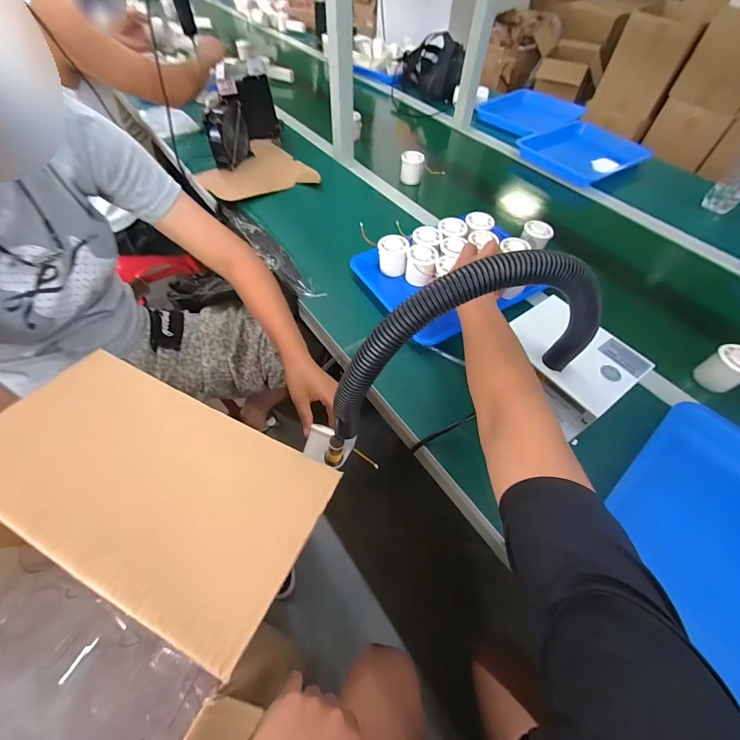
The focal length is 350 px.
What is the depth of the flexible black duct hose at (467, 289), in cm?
34.6
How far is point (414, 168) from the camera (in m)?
0.84
